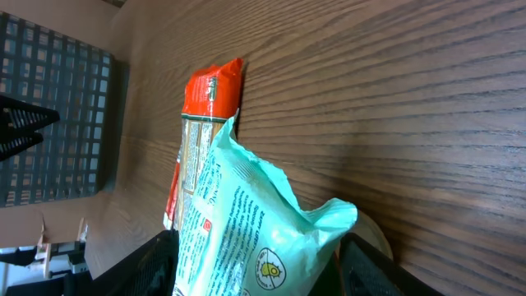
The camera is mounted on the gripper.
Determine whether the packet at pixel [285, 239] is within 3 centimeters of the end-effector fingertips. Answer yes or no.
Yes.

